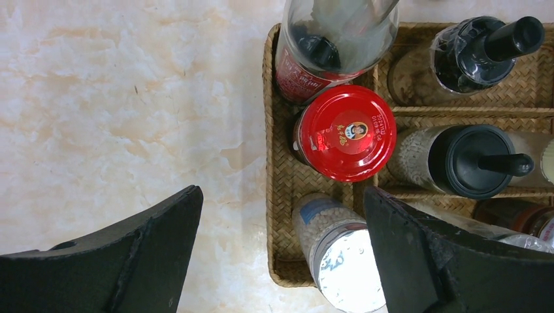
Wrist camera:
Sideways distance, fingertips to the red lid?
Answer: right: 4.4cm
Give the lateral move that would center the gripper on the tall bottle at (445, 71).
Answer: right: 13.7cm
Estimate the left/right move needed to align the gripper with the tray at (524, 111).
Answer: right: 24.4cm
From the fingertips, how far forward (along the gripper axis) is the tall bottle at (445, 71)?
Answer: 12.5cm
